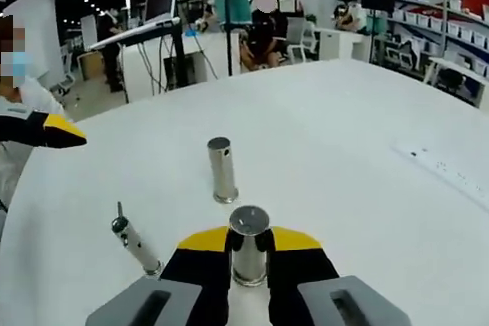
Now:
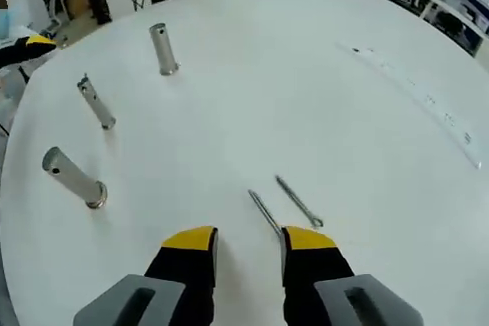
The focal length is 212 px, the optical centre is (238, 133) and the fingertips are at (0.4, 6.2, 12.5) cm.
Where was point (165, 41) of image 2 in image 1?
[228, 163]
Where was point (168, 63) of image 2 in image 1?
[226, 188]
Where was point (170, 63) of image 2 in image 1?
[229, 188]
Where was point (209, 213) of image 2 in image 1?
out of view
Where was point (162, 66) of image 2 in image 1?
[217, 189]
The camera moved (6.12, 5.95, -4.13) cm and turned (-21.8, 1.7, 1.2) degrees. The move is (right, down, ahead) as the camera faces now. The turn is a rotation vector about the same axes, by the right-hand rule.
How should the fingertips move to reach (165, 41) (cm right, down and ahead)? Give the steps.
Same point in image 1: (228, 163)
Lens distortion: too large to triangulate
Estimated depth: about 21.4 cm
Right of the camera: about -8.3 cm
Down from the camera: about -10.5 cm
From the fingertips = (right, down, depth) - fingertips = (-8.3, -10.5, 21.4) - (0.4, 6.2, 12.5) = (-8.7, -16.7, 8.9) cm
Between the fingers? no
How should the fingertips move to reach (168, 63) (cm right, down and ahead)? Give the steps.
Same point in image 1: (226, 188)
Lens distortion: too large to triangulate
Estimated depth: about 23.7 cm
Right of the camera: about -8.5 cm
Down from the camera: about -8.5 cm
From the fingertips = (right, down, depth) - fingertips = (-8.5, -8.5, 23.7) - (0.4, 6.2, 12.5) = (-8.9, -14.7, 11.2) cm
Between the fingers? no
